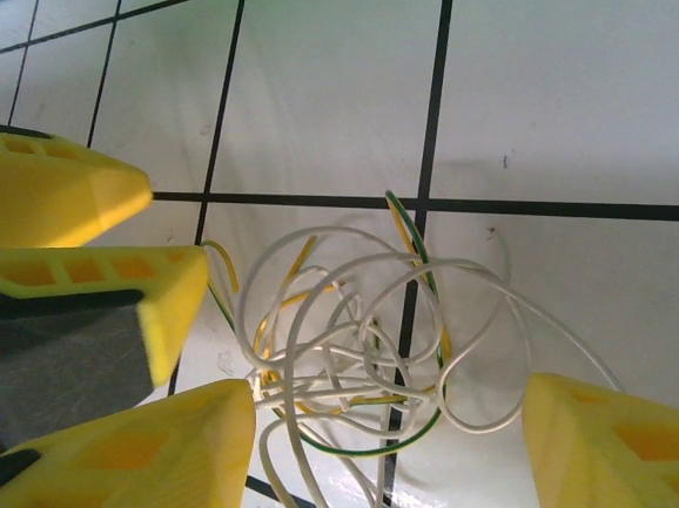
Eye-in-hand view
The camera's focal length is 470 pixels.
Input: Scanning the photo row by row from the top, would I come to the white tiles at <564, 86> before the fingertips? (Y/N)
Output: Y.
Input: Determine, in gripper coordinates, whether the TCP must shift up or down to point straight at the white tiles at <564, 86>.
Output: up
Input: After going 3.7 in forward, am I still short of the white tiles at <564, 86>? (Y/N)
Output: N.
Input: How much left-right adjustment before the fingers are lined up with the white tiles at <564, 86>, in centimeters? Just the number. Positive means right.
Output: 5.1
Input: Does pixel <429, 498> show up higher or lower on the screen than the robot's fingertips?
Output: Lower.
